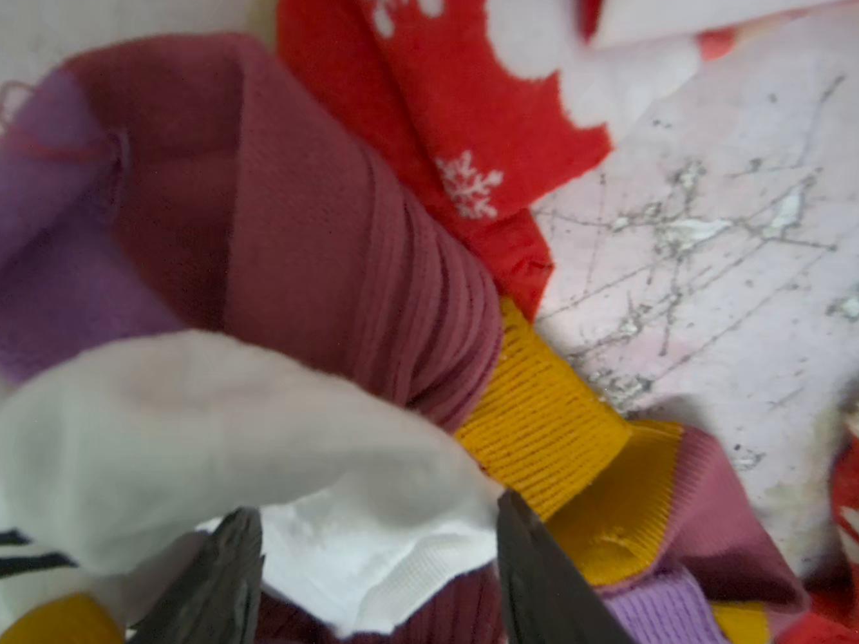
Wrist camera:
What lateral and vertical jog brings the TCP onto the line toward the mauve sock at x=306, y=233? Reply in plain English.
That's 1.3 centimeters left and 6.0 centimeters up.
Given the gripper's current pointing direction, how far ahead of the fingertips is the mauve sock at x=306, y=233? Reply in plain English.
Something like 0.9 centimeters.
